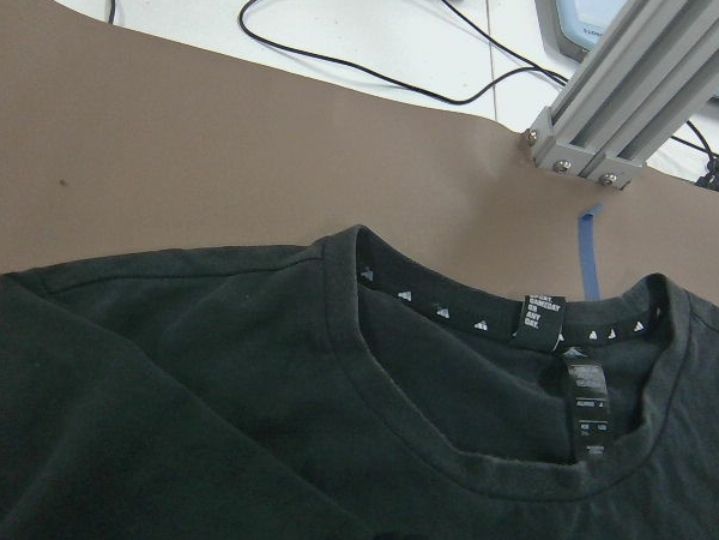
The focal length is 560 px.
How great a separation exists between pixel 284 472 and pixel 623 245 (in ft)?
0.79

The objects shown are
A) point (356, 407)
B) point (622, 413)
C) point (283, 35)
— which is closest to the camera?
point (356, 407)

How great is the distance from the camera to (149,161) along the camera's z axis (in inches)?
10.97

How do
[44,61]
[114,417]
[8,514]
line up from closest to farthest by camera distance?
[8,514]
[114,417]
[44,61]

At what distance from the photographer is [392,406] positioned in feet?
0.78

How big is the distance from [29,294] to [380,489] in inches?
6.21

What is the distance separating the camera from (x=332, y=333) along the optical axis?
0.24 meters

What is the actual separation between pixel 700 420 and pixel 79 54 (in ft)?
1.24

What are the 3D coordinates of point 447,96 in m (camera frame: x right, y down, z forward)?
(0.085, -0.167, 0.535)

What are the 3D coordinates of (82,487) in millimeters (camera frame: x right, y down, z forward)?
(-96, 75, 193)

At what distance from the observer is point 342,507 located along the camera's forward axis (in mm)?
214

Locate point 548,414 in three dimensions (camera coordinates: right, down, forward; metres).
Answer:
(0.085, 0.065, 0.252)

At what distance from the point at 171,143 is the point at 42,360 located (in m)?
0.13

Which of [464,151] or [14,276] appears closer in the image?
[14,276]

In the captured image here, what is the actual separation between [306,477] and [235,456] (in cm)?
2.8

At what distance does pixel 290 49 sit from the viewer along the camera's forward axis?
0.51 metres

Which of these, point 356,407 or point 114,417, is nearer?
point 114,417

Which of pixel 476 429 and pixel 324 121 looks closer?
pixel 476 429

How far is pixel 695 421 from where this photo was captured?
27.7 cm

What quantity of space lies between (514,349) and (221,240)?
152mm

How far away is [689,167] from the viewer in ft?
1.89

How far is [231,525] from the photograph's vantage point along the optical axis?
20.1 cm

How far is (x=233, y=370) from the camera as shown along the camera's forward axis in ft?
0.75
